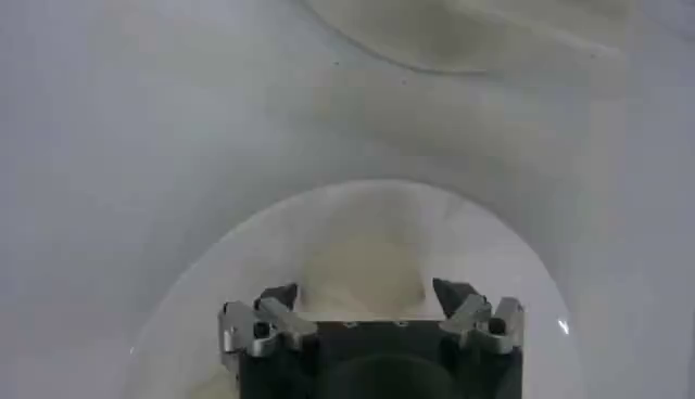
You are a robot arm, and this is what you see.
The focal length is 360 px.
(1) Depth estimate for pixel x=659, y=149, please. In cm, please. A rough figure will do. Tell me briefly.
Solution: The photo places pixel x=659, y=149 at a depth of 34 cm.
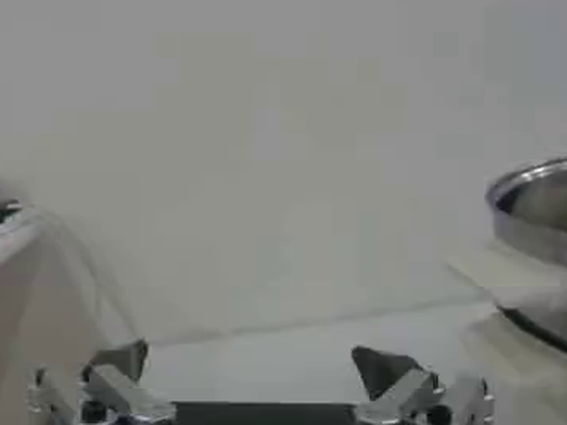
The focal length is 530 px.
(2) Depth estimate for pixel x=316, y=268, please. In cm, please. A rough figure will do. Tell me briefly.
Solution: The photo places pixel x=316, y=268 at a depth of 72 cm.
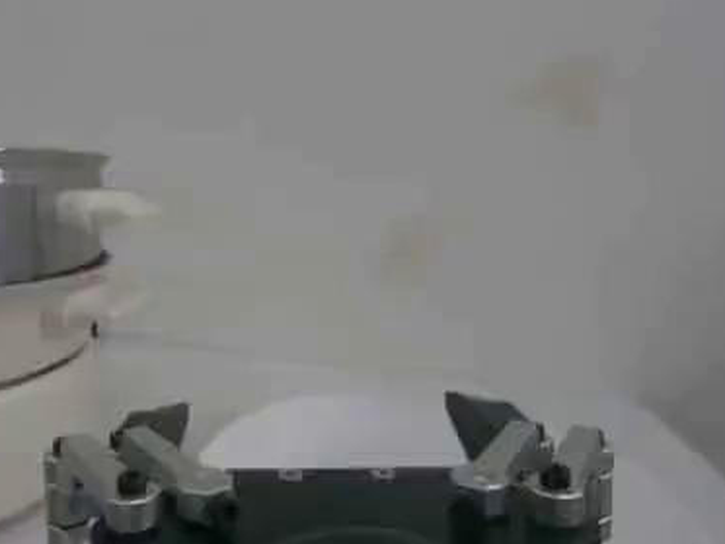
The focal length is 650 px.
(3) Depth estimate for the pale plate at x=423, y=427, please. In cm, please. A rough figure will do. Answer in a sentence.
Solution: The photo places the pale plate at x=423, y=427 at a depth of 56 cm.
